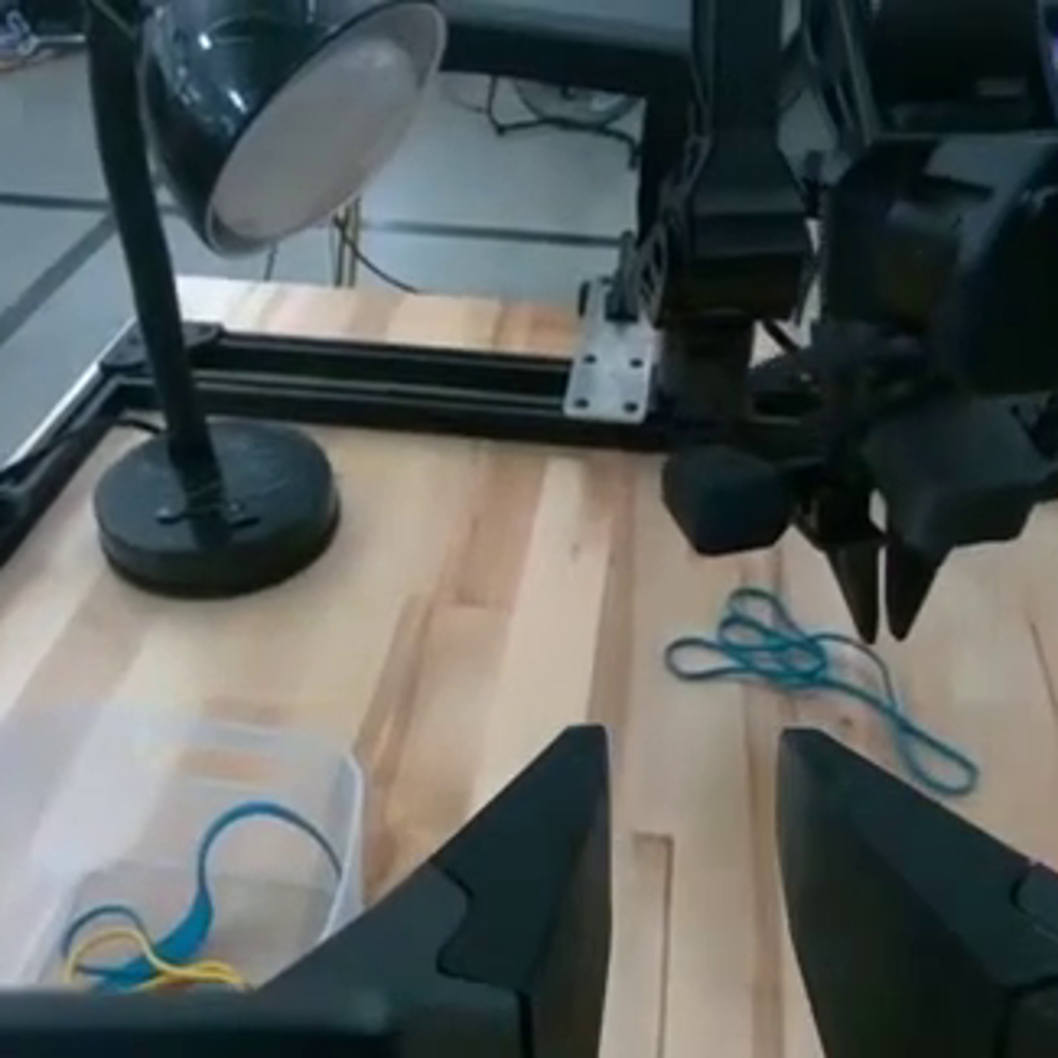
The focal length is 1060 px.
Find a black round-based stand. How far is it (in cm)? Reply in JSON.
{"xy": [219, 545], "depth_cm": 53.2}
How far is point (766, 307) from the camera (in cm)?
58.5
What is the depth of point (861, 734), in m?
0.488
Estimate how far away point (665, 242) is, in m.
0.567
